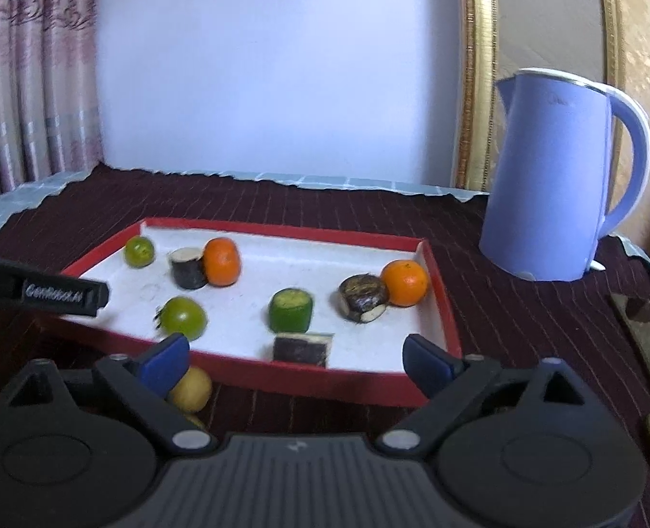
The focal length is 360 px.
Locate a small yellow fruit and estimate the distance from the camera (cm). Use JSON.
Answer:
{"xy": [191, 389], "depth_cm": 18.4}

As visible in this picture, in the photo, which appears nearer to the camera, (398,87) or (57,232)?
(57,232)

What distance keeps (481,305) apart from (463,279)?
4.6 centimetres

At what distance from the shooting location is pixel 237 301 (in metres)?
0.297

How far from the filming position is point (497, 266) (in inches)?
14.91

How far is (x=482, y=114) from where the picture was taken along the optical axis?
0.664 m

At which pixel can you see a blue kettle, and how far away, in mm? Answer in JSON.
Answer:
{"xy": [554, 175], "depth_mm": 308}

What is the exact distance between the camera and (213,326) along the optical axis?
0.264 metres

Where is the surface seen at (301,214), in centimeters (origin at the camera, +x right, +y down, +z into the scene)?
(-3.3, -7.0, 49.7)

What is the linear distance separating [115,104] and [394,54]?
0.949m

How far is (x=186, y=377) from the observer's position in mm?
188

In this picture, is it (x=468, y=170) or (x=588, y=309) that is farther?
(x=468, y=170)

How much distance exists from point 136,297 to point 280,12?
0.847 m

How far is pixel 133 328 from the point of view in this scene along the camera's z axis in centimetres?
25.2

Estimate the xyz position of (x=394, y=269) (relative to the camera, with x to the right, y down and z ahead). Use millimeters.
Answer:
(58, 5, 293)

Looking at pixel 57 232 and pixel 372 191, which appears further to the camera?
pixel 372 191

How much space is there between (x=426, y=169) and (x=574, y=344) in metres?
0.694

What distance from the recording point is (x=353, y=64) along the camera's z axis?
0.795 meters

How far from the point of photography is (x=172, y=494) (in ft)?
0.136
